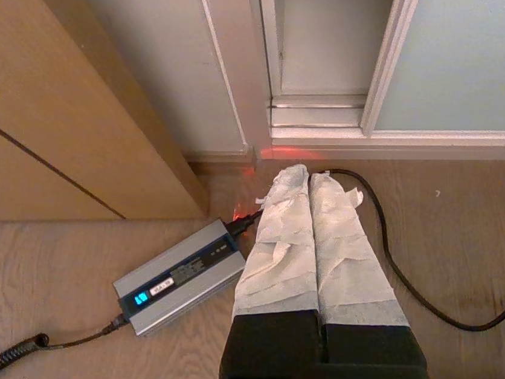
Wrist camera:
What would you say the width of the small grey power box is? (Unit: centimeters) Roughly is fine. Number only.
11

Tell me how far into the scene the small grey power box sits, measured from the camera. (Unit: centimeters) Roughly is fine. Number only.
68

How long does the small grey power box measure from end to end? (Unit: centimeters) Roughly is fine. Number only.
22

